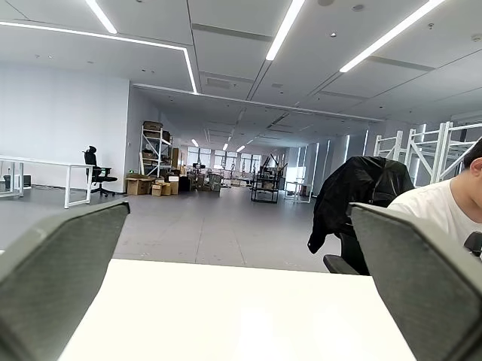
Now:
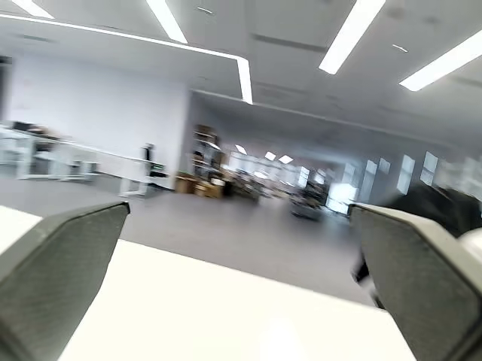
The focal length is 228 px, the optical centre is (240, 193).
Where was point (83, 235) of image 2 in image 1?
on the gripper
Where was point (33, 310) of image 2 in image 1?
on the gripper
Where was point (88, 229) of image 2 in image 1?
on the gripper
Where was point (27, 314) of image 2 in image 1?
on the gripper
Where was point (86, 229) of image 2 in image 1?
on the gripper
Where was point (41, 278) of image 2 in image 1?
on the gripper
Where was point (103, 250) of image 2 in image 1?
on the gripper
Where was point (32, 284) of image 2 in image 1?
on the gripper
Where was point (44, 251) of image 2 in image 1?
on the gripper
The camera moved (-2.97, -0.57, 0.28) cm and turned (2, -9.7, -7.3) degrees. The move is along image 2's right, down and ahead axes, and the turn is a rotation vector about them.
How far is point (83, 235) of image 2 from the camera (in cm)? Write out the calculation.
In image 1: it moves with the camera, so can't triangulate
Depth by eye ≈ 6.6 cm
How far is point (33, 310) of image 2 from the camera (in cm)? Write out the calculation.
In image 1: it moves with the camera, so can't triangulate
Depth by eye ≈ 4.9 cm
